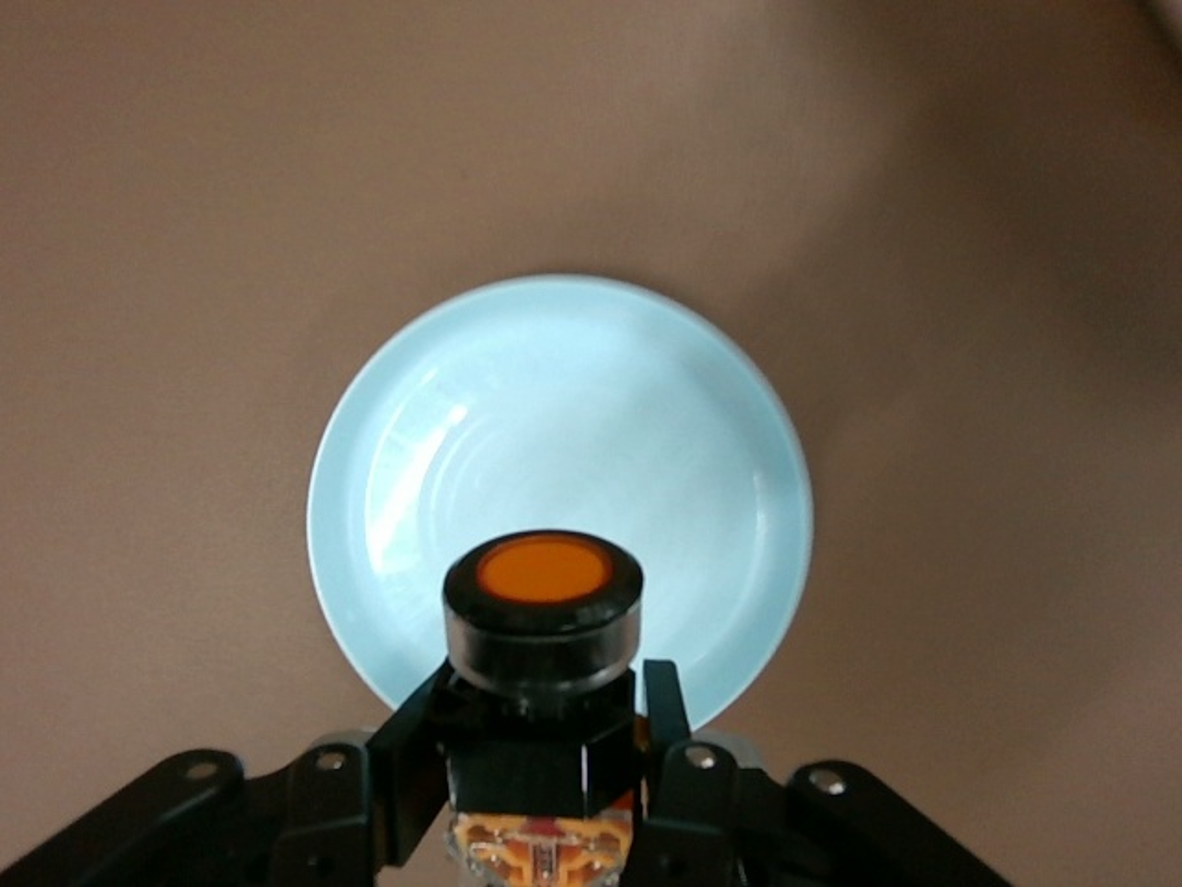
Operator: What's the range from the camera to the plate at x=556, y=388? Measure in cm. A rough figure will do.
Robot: 27 cm.
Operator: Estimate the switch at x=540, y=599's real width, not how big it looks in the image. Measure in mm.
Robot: 33 mm.
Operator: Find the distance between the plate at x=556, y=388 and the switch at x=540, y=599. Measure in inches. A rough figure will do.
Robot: 6 in.
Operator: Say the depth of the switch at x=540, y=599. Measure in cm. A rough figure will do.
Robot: 13 cm.
